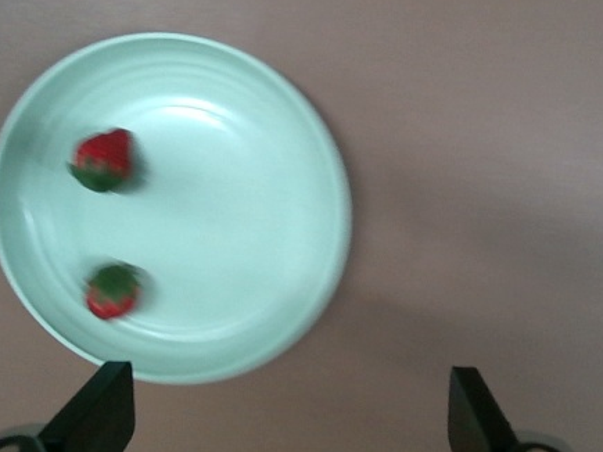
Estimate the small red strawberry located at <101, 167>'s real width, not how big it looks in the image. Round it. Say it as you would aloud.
three centimetres
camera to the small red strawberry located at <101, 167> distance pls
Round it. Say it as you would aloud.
twenty-nine centimetres
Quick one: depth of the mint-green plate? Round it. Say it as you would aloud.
thirty-two centimetres
